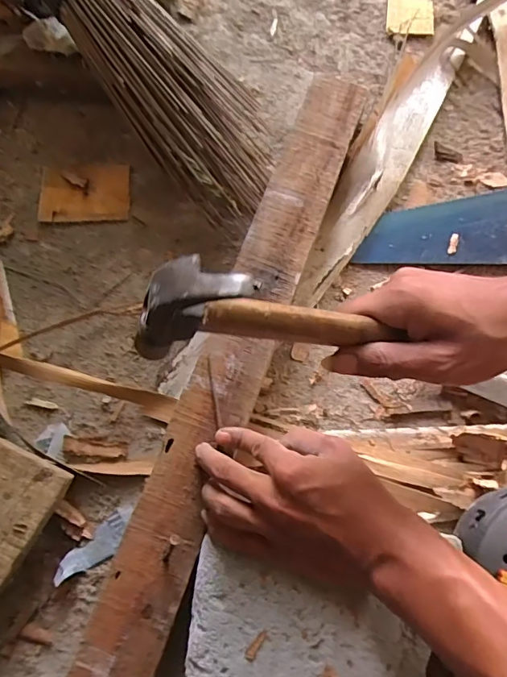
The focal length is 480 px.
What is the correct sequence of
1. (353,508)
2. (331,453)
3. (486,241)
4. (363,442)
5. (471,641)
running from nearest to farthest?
(471,641) < (353,508) < (331,453) < (363,442) < (486,241)

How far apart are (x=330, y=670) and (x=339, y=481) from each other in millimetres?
129

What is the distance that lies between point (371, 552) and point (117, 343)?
0.29 metres

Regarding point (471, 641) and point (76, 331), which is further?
point (76, 331)

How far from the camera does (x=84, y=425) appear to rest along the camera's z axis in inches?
17.12

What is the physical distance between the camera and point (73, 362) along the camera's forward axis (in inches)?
17.76

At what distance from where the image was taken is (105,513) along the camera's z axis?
41.2cm

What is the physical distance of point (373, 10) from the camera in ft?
1.92

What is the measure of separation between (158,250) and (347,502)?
1.002 feet

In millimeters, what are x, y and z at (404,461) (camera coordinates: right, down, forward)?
(132, 108, 423)

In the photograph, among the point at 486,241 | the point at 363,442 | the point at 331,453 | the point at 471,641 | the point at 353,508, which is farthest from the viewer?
the point at 486,241

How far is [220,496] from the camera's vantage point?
1.105 ft

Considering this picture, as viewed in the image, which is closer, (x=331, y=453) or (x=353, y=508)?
(x=353, y=508)

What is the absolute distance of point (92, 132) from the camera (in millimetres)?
527

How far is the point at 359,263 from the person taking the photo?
1.599 feet

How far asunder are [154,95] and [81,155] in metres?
0.13

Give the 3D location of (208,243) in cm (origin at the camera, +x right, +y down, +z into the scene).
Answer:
(-4.6, -9.6, 48.8)

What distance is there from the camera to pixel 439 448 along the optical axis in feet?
1.41

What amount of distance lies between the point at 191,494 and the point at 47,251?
0.922 ft

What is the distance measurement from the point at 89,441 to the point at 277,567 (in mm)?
198

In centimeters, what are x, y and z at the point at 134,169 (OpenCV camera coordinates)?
(-12.6, -17.9, 51.2)

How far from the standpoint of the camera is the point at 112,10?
0.41 meters

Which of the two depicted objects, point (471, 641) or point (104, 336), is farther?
point (104, 336)
